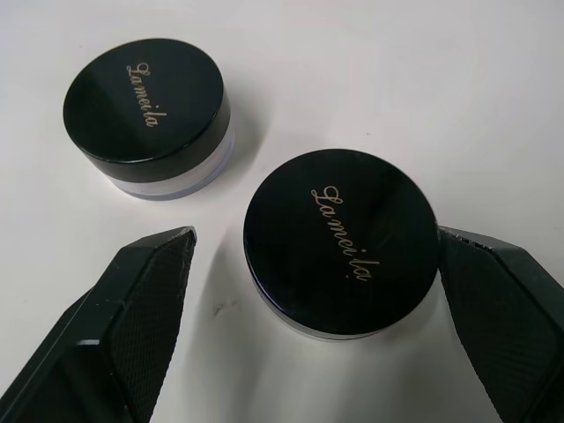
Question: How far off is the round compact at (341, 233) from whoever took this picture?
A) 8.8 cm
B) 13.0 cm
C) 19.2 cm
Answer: A

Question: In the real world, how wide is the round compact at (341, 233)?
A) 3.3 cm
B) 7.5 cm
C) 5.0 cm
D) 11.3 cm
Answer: C

